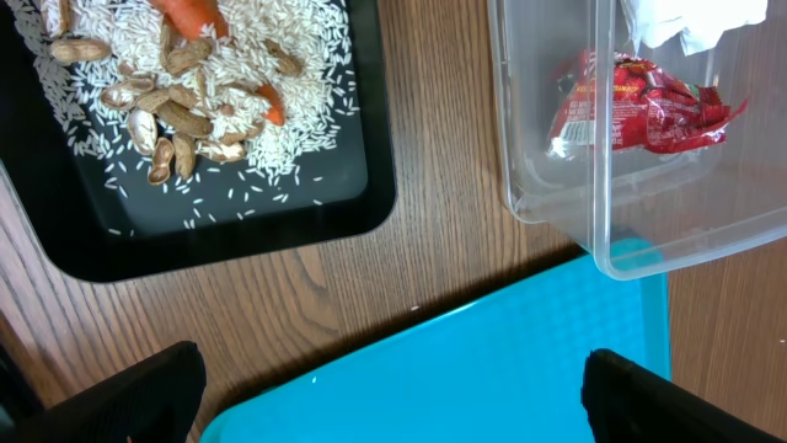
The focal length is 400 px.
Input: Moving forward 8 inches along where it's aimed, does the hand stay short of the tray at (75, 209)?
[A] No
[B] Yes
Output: A
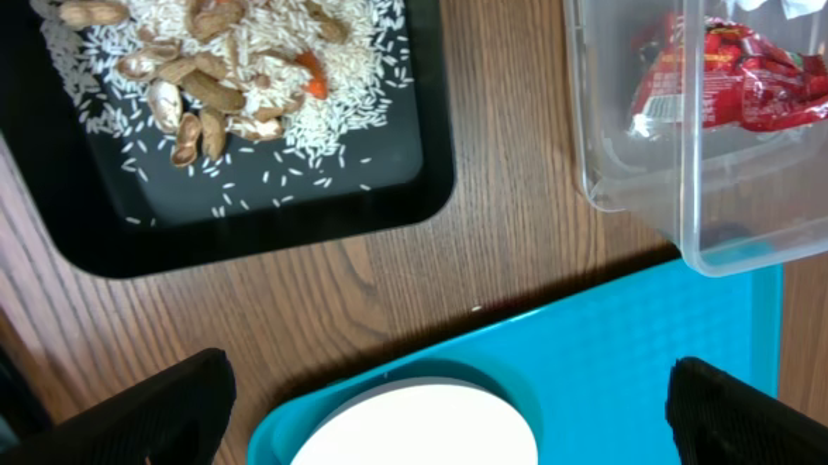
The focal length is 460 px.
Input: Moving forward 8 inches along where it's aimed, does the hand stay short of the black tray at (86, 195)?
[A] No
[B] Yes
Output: A
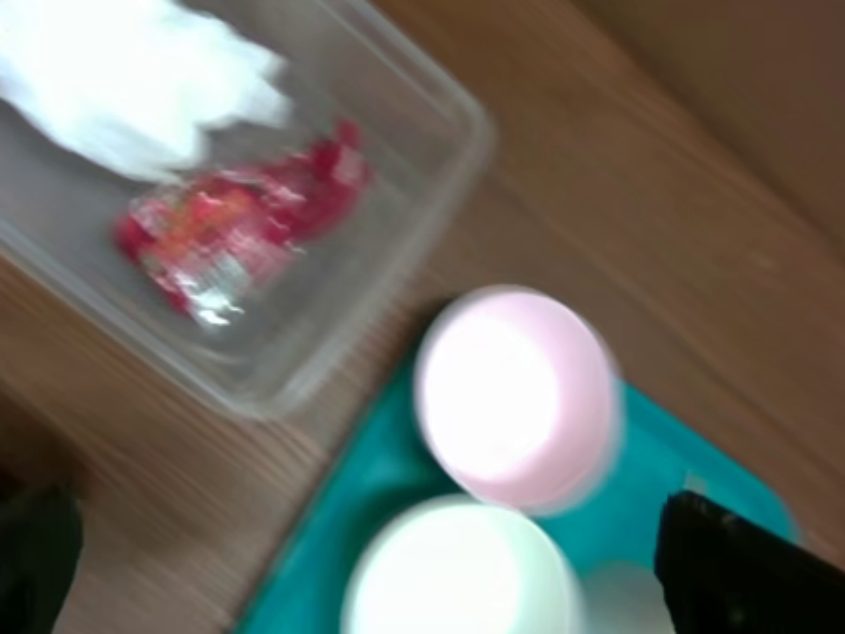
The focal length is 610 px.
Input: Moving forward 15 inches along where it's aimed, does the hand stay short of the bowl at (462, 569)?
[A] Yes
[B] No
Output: B
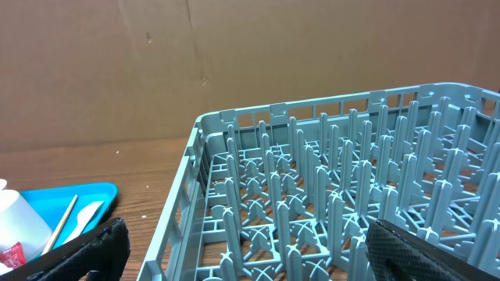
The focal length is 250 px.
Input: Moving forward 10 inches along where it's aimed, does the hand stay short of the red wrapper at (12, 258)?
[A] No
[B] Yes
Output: A
